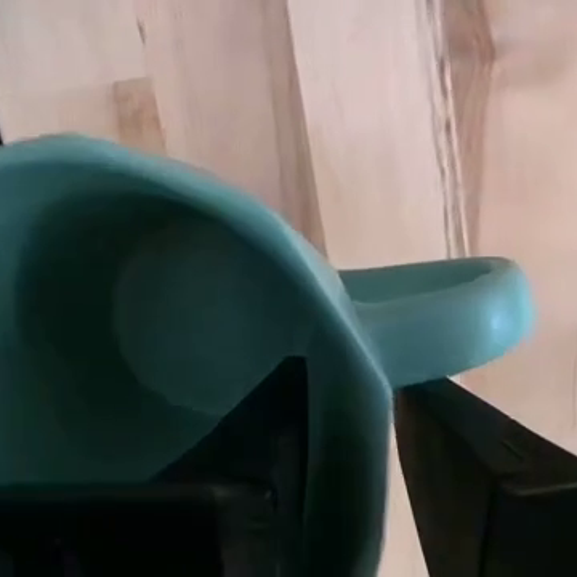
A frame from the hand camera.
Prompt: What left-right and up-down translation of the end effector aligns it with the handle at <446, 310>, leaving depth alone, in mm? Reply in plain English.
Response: The alignment correction needed for the handle at <446, 310> in the tool frame is 11 mm right and 25 mm up.

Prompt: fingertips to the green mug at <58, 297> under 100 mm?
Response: Yes.

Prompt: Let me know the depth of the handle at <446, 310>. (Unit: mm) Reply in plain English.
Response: From where the picture was taken, the handle at <446, 310> is about 81 mm away.

